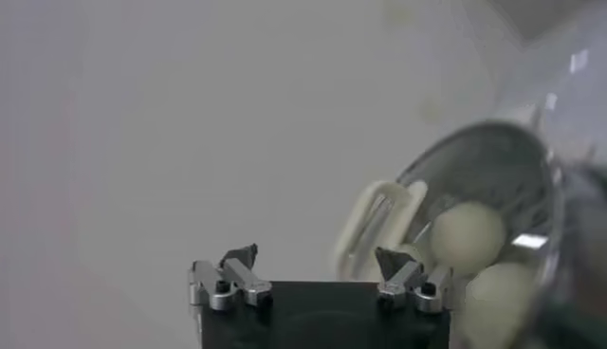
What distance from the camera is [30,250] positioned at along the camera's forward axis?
0.568 meters

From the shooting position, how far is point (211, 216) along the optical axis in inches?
24.55

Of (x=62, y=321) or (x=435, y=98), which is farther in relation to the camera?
(x=435, y=98)

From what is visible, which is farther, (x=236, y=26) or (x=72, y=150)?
(x=236, y=26)

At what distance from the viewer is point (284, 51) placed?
2.183 feet

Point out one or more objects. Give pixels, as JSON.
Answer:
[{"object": "lid handle", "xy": [375, 228]}]

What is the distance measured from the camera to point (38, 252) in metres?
0.570

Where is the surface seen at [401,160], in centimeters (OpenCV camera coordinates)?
(21.1, -3.3, 68.3)

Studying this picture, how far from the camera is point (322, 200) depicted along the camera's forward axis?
660 millimetres

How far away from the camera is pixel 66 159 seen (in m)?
0.591

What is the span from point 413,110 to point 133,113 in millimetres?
590

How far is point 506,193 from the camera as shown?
0.990 feet

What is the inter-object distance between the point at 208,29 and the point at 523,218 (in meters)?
0.645

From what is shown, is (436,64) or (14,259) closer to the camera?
(14,259)

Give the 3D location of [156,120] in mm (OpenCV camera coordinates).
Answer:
(-297, -110, 623)

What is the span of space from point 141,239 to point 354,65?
566 millimetres

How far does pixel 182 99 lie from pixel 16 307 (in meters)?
0.483

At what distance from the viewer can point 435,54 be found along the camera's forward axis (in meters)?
0.716
